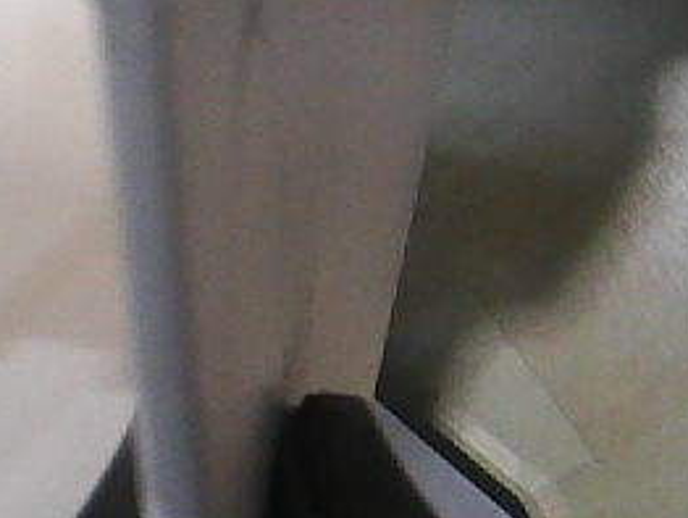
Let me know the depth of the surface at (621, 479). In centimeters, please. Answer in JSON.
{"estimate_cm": 76.8}
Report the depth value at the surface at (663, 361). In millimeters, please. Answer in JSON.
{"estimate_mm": 730}
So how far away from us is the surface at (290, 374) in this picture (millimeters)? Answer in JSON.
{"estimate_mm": 126}
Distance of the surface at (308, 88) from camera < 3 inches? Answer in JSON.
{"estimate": false}
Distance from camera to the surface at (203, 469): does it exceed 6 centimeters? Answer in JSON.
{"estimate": true}
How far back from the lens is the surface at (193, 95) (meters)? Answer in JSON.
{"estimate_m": 0.076}
